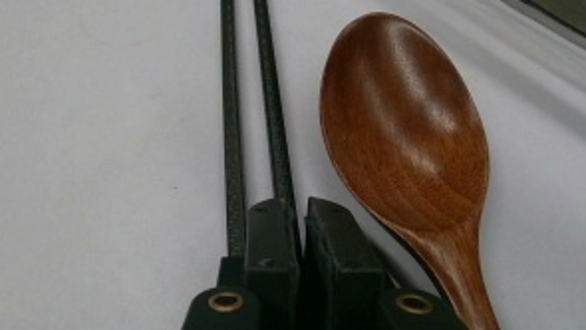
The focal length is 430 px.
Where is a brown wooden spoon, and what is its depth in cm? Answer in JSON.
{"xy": [410, 124], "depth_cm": 10.9}
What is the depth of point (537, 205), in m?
0.113
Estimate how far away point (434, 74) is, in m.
0.113
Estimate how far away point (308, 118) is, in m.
0.128
